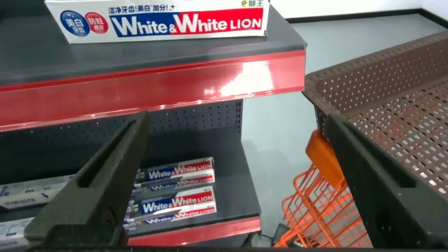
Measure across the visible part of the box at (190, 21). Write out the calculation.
Real size ≈ 21.5 cm
Endpoints: (56, 21), (267, 21)
Size in the image = 267 − 56 = 211 px
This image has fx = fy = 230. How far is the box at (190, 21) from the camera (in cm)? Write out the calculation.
Depth = focal length × real size ÷ size in the image = 230 × 21.5 ÷ 211 = 23.4 cm
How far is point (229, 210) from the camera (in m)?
0.543
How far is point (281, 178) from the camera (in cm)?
109.9
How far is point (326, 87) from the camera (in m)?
0.308
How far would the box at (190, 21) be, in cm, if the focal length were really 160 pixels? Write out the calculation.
Depth = focal length × real size ÷ size in the image = 160 × 21.5 ÷ 211 = 16.3 cm
